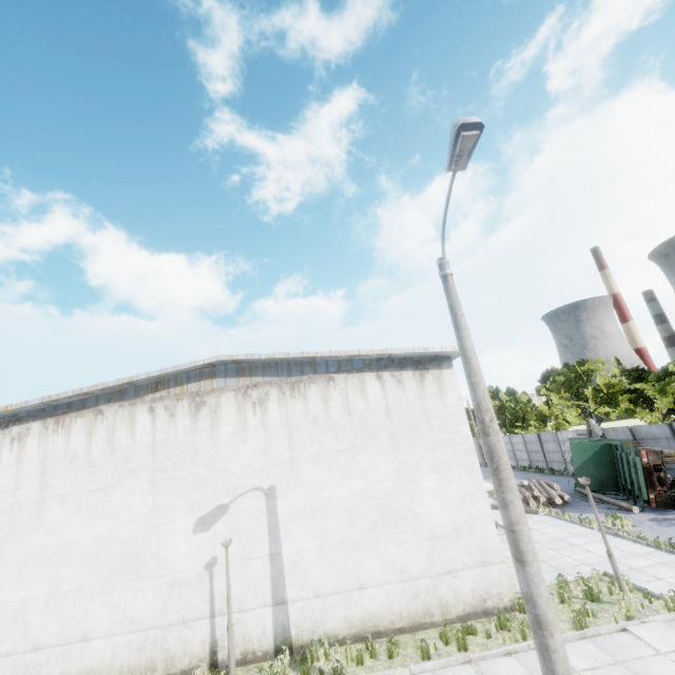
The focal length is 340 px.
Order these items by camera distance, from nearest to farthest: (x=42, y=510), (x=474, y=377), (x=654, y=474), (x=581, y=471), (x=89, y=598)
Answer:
1. (x=474, y=377)
2. (x=89, y=598)
3. (x=42, y=510)
4. (x=654, y=474)
5. (x=581, y=471)

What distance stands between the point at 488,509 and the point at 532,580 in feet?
19.4

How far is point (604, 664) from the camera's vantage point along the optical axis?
24.5 ft

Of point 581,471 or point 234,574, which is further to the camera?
point 581,471

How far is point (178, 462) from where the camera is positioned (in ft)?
36.6

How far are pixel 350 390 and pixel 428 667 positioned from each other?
7.39 m

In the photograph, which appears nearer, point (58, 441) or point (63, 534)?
point (63, 534)

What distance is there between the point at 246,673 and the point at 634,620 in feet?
33.5

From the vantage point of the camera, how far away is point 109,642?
961 centimetres

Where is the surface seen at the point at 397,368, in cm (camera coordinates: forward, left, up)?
(1230, -217, -113)

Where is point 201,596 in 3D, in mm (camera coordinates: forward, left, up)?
(10008, 4019, -7678)

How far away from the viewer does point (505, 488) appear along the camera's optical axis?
19.5 feet

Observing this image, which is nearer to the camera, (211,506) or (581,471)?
(211,506)

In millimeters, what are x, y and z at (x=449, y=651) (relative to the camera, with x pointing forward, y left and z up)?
(8742, -2910, -8128)

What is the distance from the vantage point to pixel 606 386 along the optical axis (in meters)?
30.2

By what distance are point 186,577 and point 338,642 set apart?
4.85m

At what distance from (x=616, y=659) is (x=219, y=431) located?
460 inches

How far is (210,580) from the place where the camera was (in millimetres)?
10133

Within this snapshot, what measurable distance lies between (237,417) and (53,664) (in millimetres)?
8135

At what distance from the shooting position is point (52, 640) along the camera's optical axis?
31.5 ft

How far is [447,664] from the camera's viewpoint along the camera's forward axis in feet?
26.8

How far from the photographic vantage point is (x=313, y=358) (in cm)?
1200

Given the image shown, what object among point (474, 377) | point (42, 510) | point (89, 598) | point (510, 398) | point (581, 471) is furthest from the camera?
point (510, 398)
